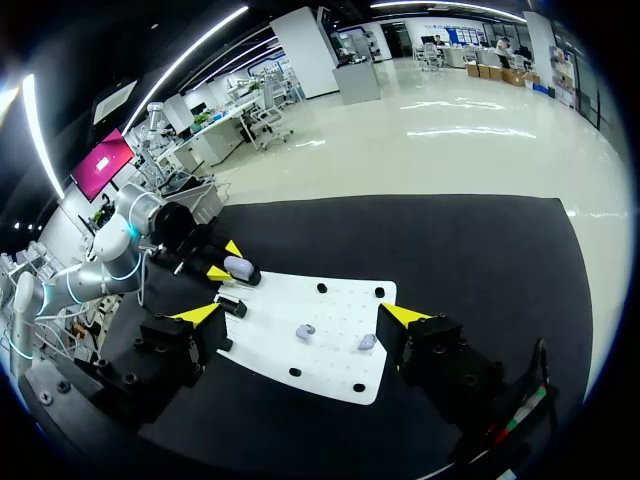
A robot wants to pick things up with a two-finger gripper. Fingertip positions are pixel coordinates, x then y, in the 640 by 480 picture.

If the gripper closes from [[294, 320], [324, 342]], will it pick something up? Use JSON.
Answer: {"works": true}

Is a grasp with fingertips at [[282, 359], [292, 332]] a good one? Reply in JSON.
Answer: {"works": false, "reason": "misses"}

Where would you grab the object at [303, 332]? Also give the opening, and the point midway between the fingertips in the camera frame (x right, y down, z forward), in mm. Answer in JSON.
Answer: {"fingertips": [[295, 326], [318, 339]], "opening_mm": 39, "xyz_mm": [-2, 127, 250]}

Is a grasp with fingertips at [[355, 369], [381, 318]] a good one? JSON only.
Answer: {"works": true}

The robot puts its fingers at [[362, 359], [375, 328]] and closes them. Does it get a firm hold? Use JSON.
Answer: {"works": true}

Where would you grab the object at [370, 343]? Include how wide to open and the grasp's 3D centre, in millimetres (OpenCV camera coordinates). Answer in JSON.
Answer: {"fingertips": [[357, 337], [383, 353]], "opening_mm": 36, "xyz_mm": [70, 126, 207]}

